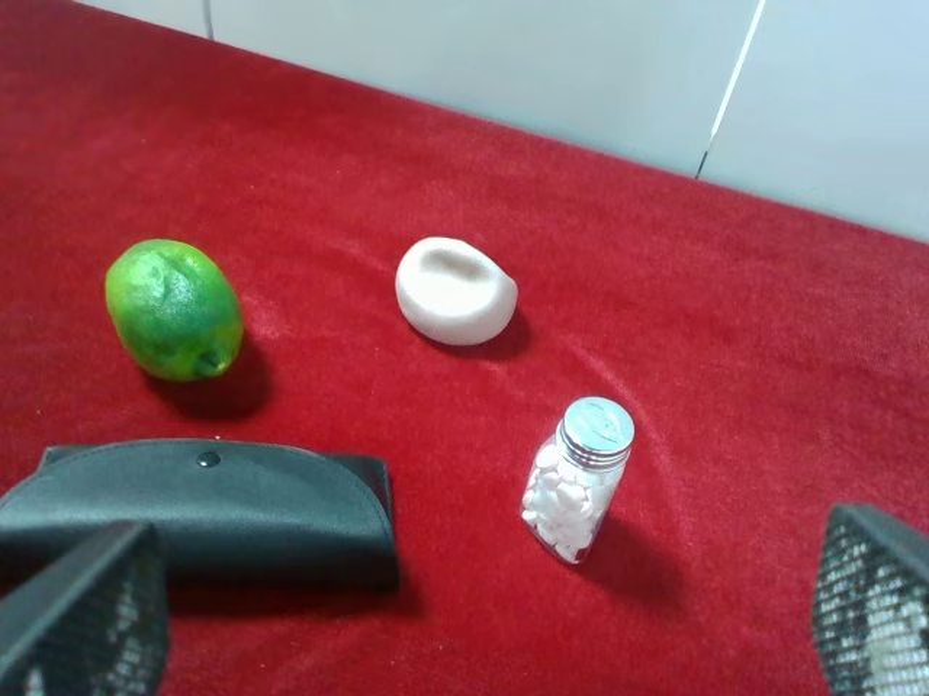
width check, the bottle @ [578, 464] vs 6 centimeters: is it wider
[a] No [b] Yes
a
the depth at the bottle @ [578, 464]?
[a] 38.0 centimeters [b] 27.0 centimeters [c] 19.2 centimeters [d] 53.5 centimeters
a
